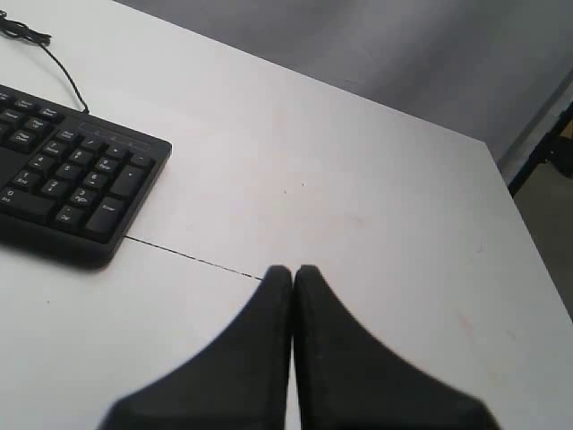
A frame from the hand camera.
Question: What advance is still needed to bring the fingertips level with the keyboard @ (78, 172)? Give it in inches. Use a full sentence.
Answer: For the fingertips to be even with the keyboard, the arm must advance 8.0 in.

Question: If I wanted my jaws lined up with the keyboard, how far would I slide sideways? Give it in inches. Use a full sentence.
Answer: Taken left-right from the claw, the keyboard is located 5.8 in to the left.

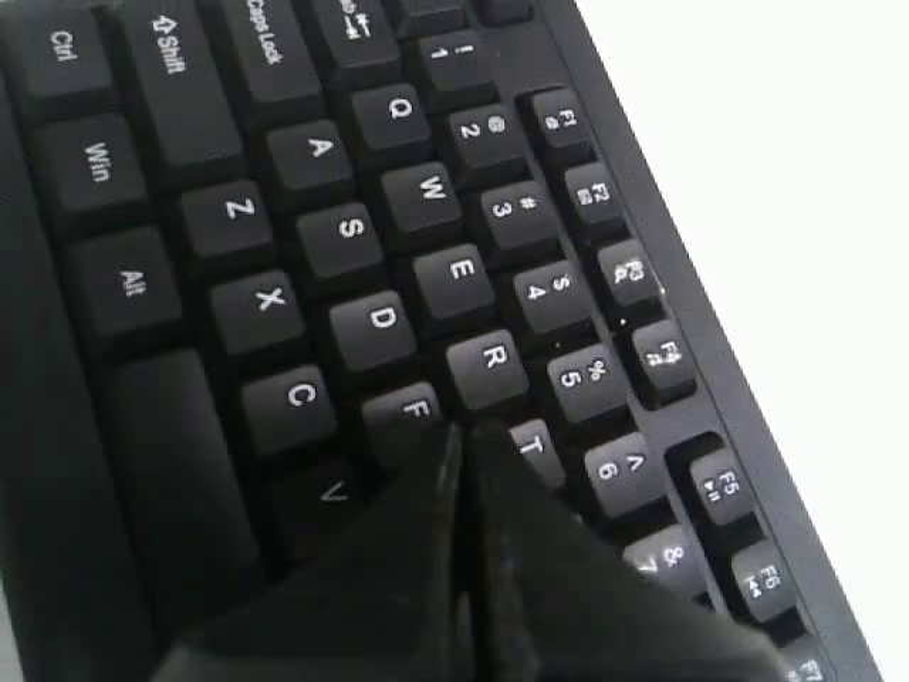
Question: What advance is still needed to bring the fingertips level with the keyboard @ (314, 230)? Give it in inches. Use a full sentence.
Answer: For the fingertips to be even with the keyboard, the arm must advance 1.3 in.

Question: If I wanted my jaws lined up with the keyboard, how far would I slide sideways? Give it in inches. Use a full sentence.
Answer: Taken left-right from the claw, the keyboard is located 1.1 in to the left.

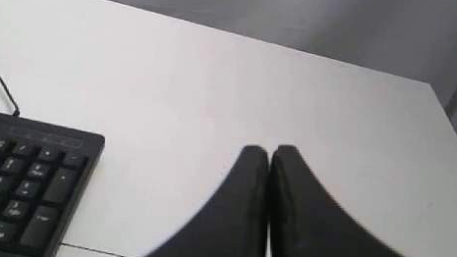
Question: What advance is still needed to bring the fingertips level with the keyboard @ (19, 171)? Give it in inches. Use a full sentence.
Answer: For the fingertips to be even with the keyboard @ (19, 171), the arm must advance 8.4 in.

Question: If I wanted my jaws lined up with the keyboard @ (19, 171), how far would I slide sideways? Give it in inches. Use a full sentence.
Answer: Taken left-right from the claw, the keyboard @ (19, 171) is located 7.0 in to the left.

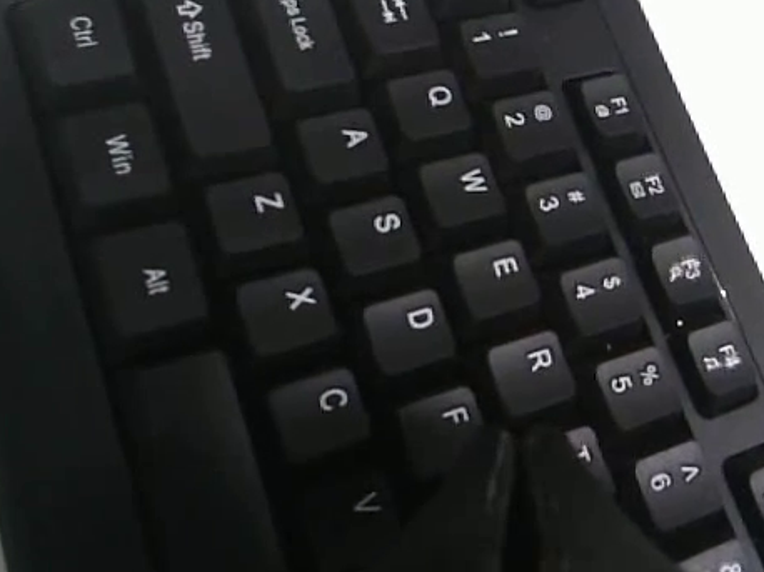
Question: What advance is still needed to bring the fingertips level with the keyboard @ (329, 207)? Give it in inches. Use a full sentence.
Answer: For the fingertips to be even with the keyboard, the arm must advance 1.9 in.

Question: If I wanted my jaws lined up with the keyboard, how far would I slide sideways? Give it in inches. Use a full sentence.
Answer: Taken left-right from the claw, the keyboard is located 1.3 in to the left.

